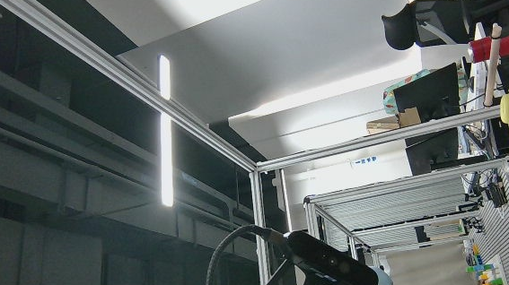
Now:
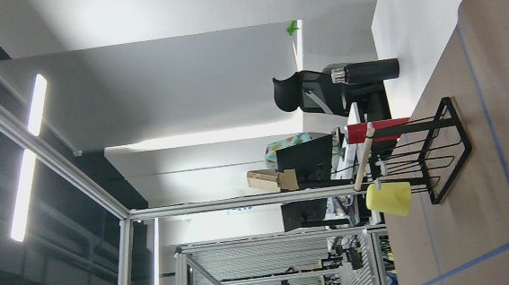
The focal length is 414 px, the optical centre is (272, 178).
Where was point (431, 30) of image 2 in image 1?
out of view
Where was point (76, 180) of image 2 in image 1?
[206, 137]
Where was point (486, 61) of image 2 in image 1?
out of view
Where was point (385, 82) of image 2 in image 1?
out of view
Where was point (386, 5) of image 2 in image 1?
out of view
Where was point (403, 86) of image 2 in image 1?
out of view
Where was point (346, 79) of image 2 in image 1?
out of view
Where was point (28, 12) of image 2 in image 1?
[146, 0]
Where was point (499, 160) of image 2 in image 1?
out of view
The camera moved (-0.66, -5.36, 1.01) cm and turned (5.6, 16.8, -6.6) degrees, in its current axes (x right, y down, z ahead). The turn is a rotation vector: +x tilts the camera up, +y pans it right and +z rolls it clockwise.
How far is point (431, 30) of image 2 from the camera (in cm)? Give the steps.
Match in image 1: out of view, so can't triangulate
Depth by eye ≈ 112.5 cm
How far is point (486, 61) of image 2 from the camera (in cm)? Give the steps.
Match in image 1: out of view, so can't triangulate
Depth by eye ≈ 67.2 cm
